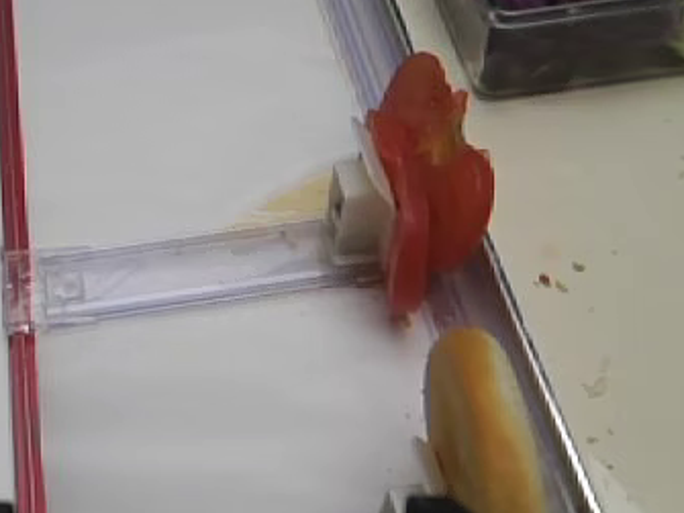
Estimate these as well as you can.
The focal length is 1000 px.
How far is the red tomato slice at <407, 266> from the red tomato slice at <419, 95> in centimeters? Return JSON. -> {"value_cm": 7.9}
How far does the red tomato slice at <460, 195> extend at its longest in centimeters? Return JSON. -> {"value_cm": 4.2}
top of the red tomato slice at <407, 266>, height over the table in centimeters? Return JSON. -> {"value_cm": 5.5}
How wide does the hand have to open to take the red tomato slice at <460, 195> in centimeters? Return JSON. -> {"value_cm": 2.1}
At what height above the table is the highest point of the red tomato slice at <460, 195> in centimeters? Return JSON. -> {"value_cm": 5.8}
